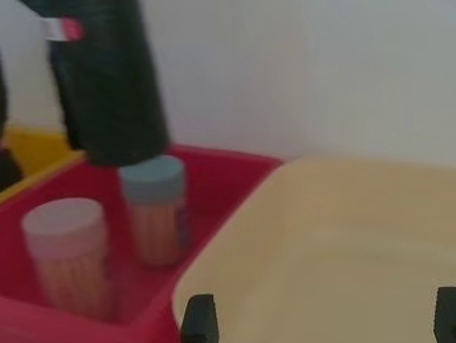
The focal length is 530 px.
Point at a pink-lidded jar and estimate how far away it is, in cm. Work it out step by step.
Pixel: (66, 232)
Endpoints: (35, 265), (107, 256)
Apparent size = √((107 - 35)² + (265 - 256)²) = 73 px
True size ≈ 4.4 cm
Depth = focal length · true size / apparent size = 530 · 4.4 / 73 = 31.9 cm
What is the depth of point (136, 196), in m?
0.40
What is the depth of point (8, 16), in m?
0.50
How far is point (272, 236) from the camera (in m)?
0.42
